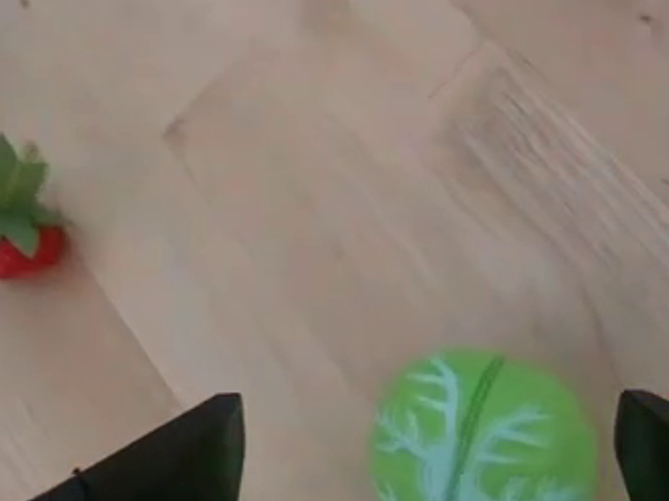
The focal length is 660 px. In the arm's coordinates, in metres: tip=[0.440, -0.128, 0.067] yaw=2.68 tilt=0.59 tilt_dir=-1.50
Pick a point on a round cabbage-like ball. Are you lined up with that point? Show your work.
Round cabbage-like ball: pixel (485, 454)
Where the gripper would land: (464, 414)
Error right in the picture ≈ 0.005 m
Error up in the picture ≈ -0.008 m
Picture right, in the arm's axes = (cos(yaw), sin(yaw)) = (cos(2.68), sin(2.68)) = (-0.895, 0.445)
Picture up, in the arm's axes = (-sin(yaw), cos(yaw)) = (-0.445, -0.895)
Move = error right × picture right + error up × picture up = 0.005 × (-0.895, 0.445) + (-0.008) × (-0.445, -0.895) = (-0.001, 0.009) m
New position = tip + move = (0.440, -0.128) + (-0.001, 0.009) = (0.439, -0.119) m
Length of the move = √((-0.001)² + 0.009²) = 0.009 m
Lined up (within 0.02 m)? 0.009 < 0.02, so yes
